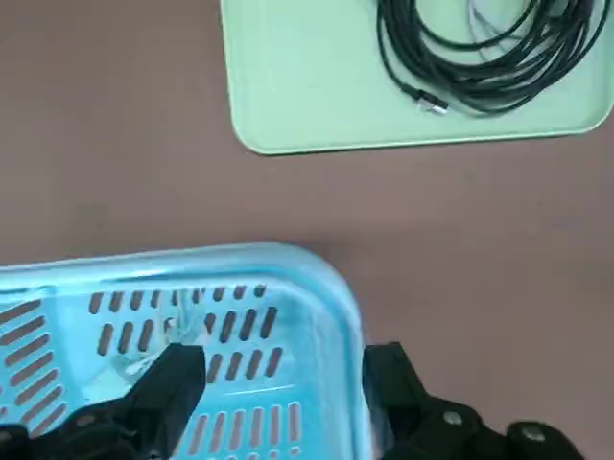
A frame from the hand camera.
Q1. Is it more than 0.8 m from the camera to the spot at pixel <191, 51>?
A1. no

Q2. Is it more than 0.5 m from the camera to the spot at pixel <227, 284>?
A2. no

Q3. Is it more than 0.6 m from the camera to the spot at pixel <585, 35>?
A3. no

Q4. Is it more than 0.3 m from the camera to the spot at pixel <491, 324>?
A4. yes

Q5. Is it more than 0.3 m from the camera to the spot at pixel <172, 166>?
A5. yes

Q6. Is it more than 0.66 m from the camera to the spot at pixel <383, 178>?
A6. no

